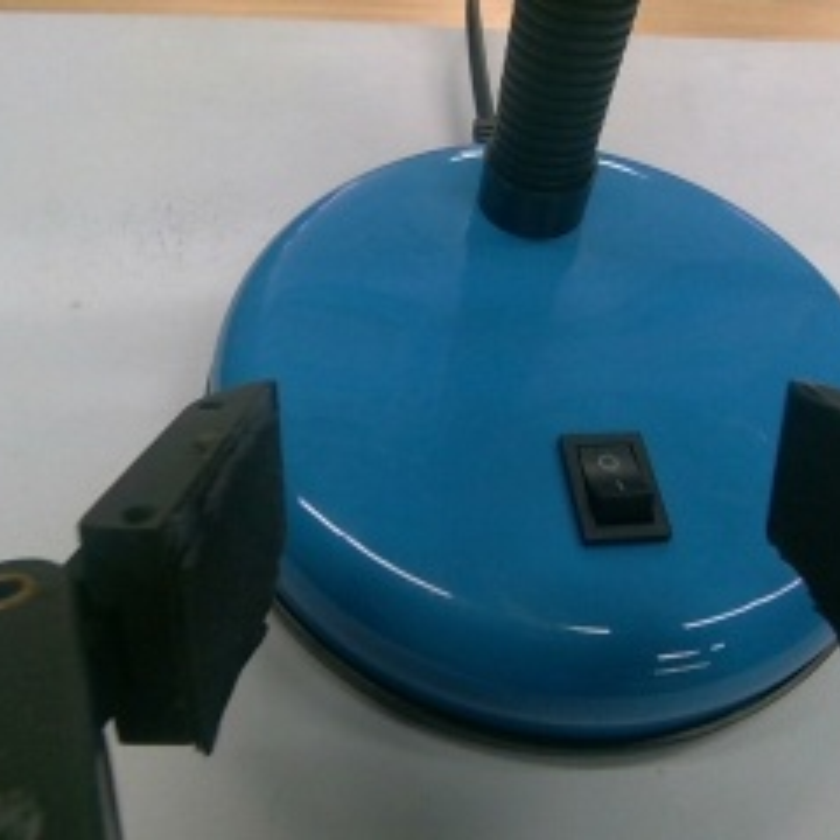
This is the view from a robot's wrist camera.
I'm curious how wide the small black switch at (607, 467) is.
1.5 cm

